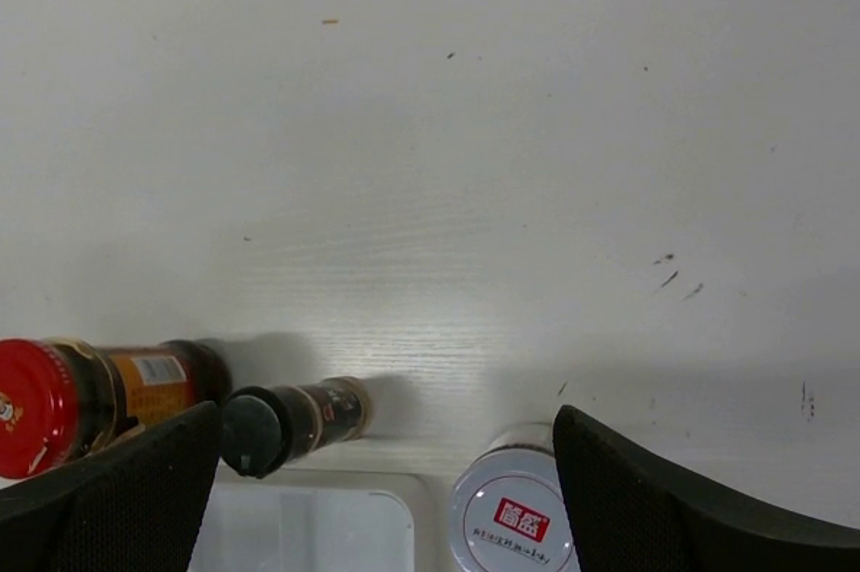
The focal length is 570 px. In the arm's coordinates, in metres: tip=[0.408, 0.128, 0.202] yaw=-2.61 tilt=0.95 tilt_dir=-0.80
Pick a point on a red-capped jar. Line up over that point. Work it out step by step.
Red-capped jar: at (48, 402)
Where the gripper would land: (505, 390)
Error right in the picture ≈ -0.180 m
Error up in the picture ≈ -0.003 m
Picture right, in the arm's axes = (cos(yaw), sin(yaw)) = (cos(-2.61), sin(-2.61)) = (-0.862, -0.507)
Picture up, in the arm's axes = (-sin(yaw), cos(yaw)) = (0.507, -0.862)
Move = error right × picture right + error up × picture up = -0.180 × (-0.862, -0.507) + (-0.003) × (0.507, -0.862) = (0.154, 0.094) m
Goal = tip + move = (0.408, 0.128) + (0.154, 0.094) = (0.562, 0.222) m
Distance to move = √(0.154² + 0.094²) = 0.180 m
Lined up before the move (within 0.02 m)? 0.180 ≥ 0.02, so no
